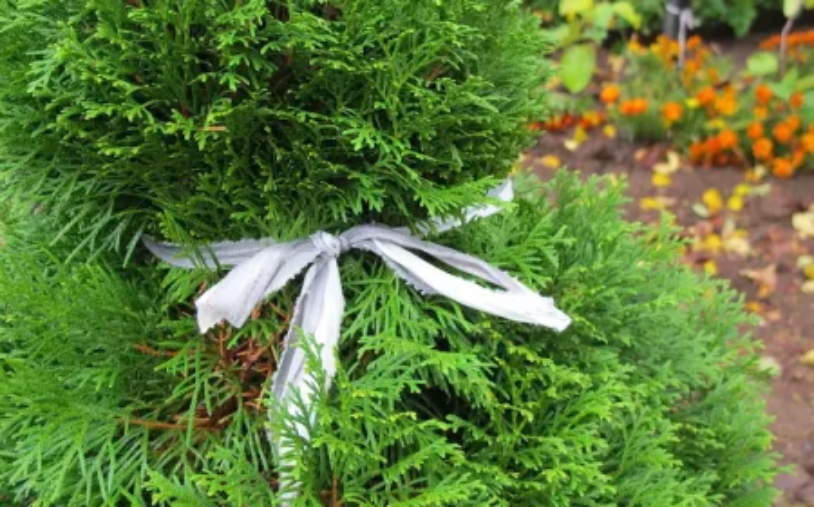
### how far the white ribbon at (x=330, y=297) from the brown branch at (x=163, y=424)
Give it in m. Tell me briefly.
The white ribbon at (x=330, y=297) and the brown branch at (x=163, y=424) are 0.124 m apart.

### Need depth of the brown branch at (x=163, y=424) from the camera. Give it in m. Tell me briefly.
Measured from the camera, the brown branch at (x=163, y=424) is 0.808 m away.

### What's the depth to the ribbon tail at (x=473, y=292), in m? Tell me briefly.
The range from the camera to the ribbon tail at (x=473, y=292) is 0.803 m.

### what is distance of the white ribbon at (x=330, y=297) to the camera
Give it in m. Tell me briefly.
The camera is separated from the white ribbon at (x=330, y=297) by 0.795 m.

